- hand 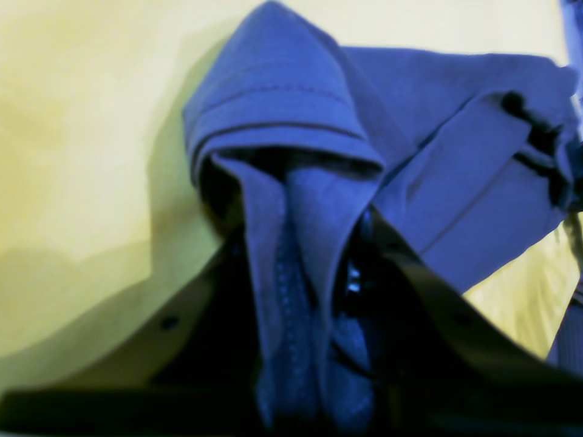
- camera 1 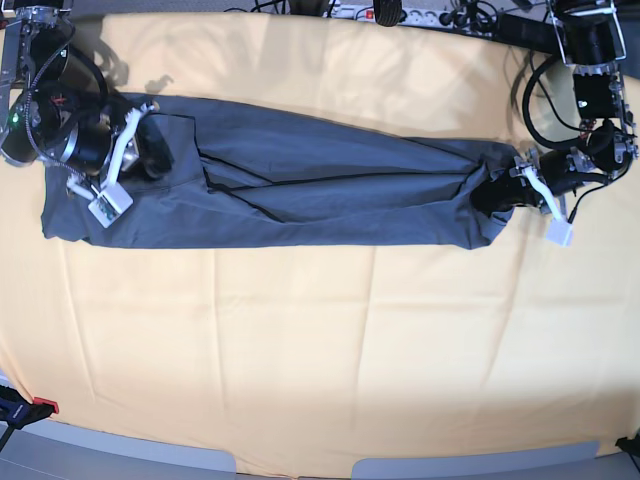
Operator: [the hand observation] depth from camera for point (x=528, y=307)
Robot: 30.0 cm
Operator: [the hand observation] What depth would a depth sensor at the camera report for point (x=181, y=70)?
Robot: 12.6 cm
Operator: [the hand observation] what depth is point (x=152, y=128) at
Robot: 11.8 cm
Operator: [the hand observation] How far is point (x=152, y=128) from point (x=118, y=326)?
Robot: 6.6 cm
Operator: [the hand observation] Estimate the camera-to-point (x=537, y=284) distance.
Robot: 31.7 cm
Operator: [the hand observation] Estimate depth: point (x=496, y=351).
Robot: 5.6 cm
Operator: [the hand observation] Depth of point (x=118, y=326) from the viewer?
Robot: 10.6 cm
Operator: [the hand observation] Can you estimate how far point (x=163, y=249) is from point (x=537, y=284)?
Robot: 36.1 cm
